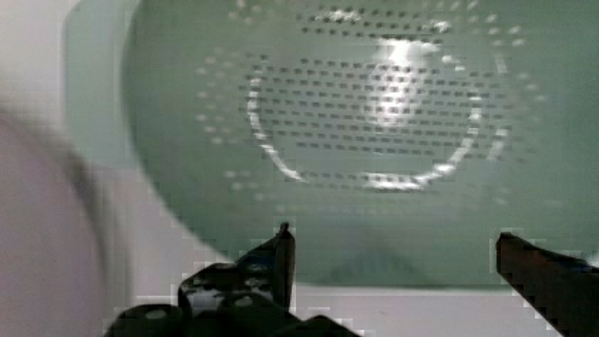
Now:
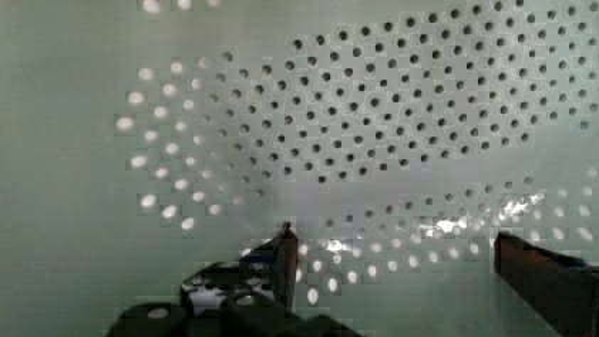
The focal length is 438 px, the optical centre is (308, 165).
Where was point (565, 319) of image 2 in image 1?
on the gripper
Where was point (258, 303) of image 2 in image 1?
on the gripper
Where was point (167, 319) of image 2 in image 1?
on the gripper
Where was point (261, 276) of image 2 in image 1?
on the gripper
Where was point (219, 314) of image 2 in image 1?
on the gripper
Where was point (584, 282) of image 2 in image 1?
on the gripper
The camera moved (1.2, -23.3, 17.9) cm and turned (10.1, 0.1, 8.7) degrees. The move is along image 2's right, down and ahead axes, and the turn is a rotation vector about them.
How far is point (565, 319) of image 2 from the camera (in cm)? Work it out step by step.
In image 1: it moves with the camera, so can't triangulate
Depth by eye ≈ 12.7 cm
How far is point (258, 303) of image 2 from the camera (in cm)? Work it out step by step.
In image 1: it moves with the camera, so can't triangulate
Depth by eye ≈ 10.2 cm
